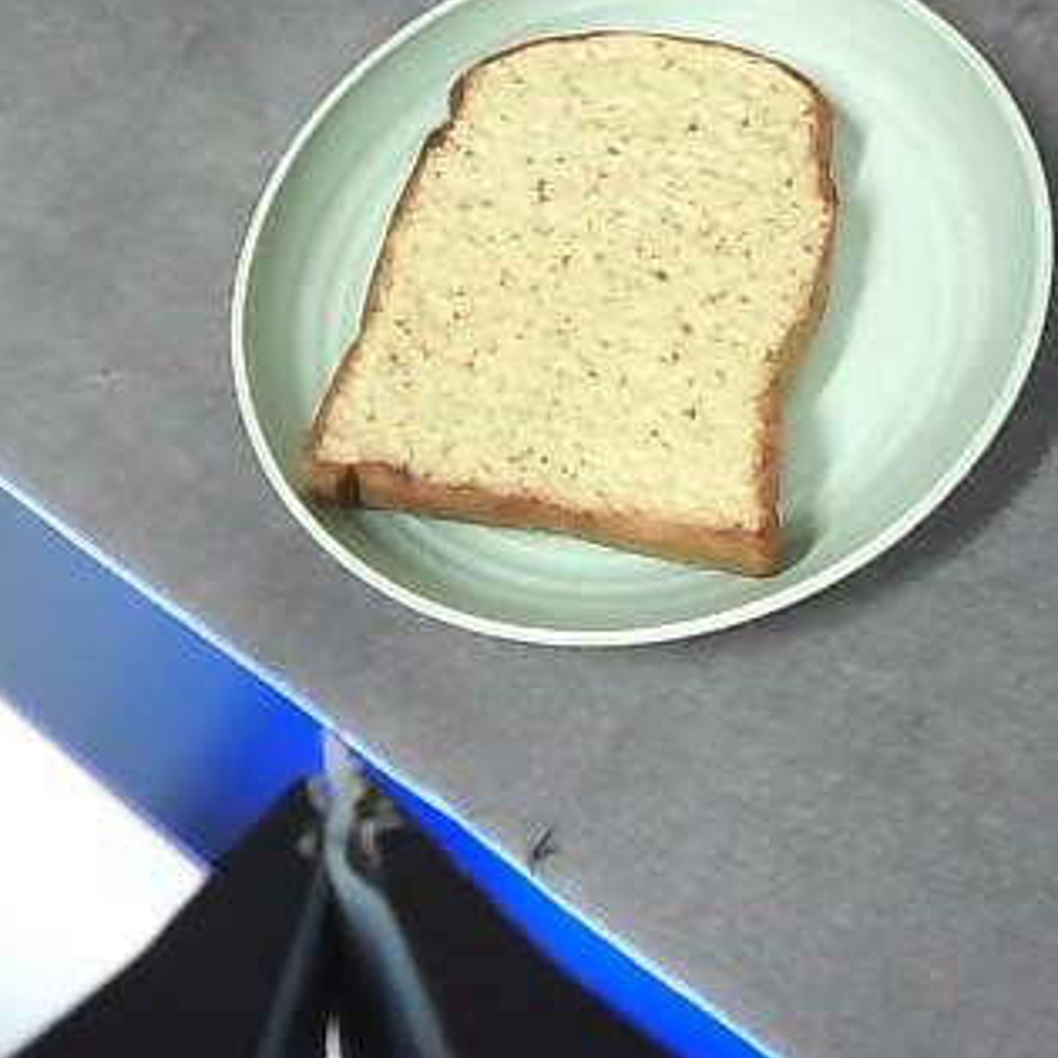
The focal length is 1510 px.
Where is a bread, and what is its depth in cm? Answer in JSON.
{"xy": [599, 283], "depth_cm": 37.5}
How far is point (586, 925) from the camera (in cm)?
34.3
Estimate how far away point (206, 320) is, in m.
0.433
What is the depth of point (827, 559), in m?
0.346
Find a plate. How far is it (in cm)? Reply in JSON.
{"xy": [905, 384], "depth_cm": 36.1}
